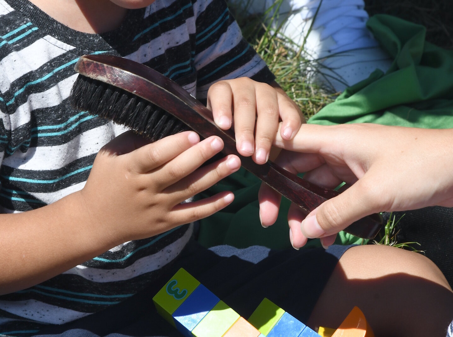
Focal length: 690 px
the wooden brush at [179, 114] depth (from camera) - 0.434 m.
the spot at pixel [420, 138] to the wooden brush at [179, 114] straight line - 0.162 m.
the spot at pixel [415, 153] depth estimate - 0.450 m.
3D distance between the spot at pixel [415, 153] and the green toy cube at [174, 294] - 0.201 m.
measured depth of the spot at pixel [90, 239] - 0.471 m.
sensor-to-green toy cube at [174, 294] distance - 0.509 m.
